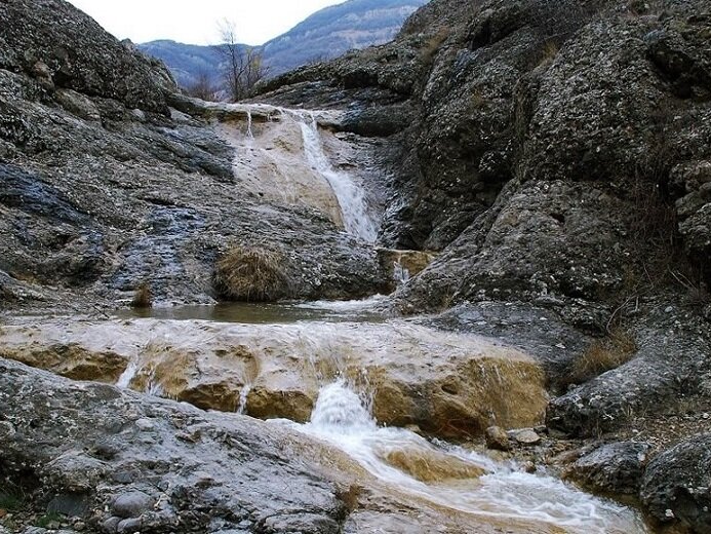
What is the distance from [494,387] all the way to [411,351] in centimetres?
92

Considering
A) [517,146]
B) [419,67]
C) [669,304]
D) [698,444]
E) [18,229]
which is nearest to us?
[698,444]

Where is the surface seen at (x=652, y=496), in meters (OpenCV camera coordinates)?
(2.21, 1.71, 4.72)

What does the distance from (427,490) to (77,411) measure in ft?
8.55

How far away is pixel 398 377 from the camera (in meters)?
6.24

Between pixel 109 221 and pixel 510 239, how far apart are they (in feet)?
22.0

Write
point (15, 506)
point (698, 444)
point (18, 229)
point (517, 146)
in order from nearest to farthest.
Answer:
point (15, 506) < point (698, 444) < point (18, 229) < point (517, 146)

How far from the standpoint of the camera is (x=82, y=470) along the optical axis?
3.58 metres

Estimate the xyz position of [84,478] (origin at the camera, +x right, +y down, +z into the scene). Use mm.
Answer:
(-1523, 1186, 3545)

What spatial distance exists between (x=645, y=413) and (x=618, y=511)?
56.2 inches

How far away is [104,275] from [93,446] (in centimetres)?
638

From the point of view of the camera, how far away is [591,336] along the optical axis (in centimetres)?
771

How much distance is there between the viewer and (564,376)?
22.7ft

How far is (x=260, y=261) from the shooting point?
10.4 metres

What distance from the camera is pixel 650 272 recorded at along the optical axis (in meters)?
8.23

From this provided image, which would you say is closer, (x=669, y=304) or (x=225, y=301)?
(x=669, y=304)

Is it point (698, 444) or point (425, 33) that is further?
point (425, 33)

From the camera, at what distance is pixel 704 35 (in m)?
9.65

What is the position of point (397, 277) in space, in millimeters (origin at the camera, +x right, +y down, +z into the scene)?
(761, 195, 11441)

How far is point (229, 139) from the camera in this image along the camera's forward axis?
1650cm

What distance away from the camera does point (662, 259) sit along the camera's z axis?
26.9 ft

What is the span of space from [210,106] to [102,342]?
12.6 meters
